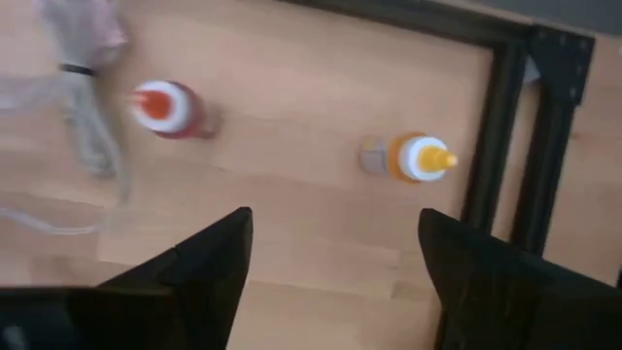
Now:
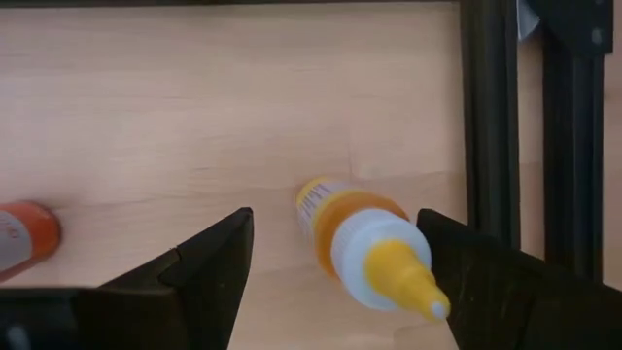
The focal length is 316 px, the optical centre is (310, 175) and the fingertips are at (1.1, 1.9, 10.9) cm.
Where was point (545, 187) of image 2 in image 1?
[521, 185]
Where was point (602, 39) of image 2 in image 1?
[575, 94]
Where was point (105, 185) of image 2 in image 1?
[253, 105]
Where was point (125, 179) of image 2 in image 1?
[267, 105]
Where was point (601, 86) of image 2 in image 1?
[569, 126]
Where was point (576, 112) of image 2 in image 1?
[550, 139]
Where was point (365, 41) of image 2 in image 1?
[428, 62]
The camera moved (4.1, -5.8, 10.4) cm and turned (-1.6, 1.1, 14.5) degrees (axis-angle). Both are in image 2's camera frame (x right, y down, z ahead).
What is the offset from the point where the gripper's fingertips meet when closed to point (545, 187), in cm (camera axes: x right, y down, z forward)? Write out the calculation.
Match in image 1: (521, 185)
Lens distortion: small
With the camera's turn undone = (521, 185) rotated by (1.6, -1.1, -14.5) degrees = (508, 124)
Parallax in y = 124 - 187 = -63 px
Pixels from centre = 124 - 175 = -51 px
Depth = (focal length * move down - pixels from centre * move ahead) / parallax = (316 * (-5.8) - (-51) * 10.4) / (-63) = (-1832.8 - (-530.4)) / (-63) = -1302.4 / (-63) = 20.7 cm
Right of the camera: about 15.6 cm
Down from the camera: about 0.7 cm
From the fingertips = (right, down, depth) - fingertips = (15.6, 0.7, 20.7) - (1.1, 1.9, 10.9) = (14.5, -1.2, 9.8) cm
Between the fingers? no
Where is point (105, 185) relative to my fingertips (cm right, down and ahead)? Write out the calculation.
Match in image 1: (253, 105)
Lens distortion: small
With the camera's turn undone = (253, 105) rotated by (1.6, -1.1, -14.5) degrees = (229, 113)
Parallax in x = 229 - 105 = 124 px
Pixels from centre = 229 - 310 = -81 px
Depth = (focal length * move right - pixels from centre * move ahead) / parallax = (316 * 4.1 - (-81) * 10.4) / 124 = (1295.6 - (-842.4)) / 124 = 2138 / 124 = 17.2 cm
Right of the camera: about -11.3 cm
Down from the camera: about 0.5 cm
From the fingertips = (right, down, depth) - fingertips = (-11.3, 0.5, 17.2) - (1.1, 1.9, 10.9) = (-12.4, -1.4, 6.3) cm
Between the fingers? no
